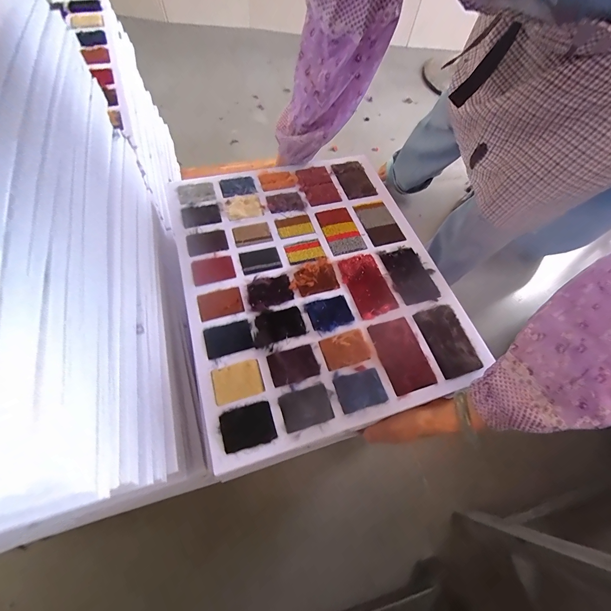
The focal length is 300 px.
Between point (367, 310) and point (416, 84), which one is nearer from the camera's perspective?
point (367, 310)

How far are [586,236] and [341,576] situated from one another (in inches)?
47.85

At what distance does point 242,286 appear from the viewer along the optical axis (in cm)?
39.6

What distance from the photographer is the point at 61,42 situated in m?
0.275

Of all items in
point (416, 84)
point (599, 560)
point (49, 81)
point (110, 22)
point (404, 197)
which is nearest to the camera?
point (49, 81)

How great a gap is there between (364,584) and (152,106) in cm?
121.8

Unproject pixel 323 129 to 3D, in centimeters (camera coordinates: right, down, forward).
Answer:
(2.6, -25.7, 43.9)

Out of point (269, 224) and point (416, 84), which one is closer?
point (269, 224)

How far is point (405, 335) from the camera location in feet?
1.226

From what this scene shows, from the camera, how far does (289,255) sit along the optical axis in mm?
428

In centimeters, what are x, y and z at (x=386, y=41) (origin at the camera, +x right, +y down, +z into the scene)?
(9.4, -30.3, 34.6)

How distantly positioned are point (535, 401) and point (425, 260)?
8.91 inches

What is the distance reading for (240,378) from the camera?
341 millimetres

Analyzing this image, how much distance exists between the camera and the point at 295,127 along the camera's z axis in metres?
0.458

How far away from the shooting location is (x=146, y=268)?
0.389m

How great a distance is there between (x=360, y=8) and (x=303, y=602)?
97.1 cm

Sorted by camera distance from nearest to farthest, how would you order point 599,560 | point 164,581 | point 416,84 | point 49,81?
1. point 49,81
2. point 599,560
3. point 164,581
4. point 416,84

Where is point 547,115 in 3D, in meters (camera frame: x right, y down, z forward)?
(0.335, -0.263, 0.416)

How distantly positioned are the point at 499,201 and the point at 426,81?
4.519 ft

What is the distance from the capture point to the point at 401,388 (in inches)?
13.81

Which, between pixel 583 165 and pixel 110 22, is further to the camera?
pixel 110 22

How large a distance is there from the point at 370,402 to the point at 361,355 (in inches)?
2.08

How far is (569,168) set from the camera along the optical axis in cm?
42.2
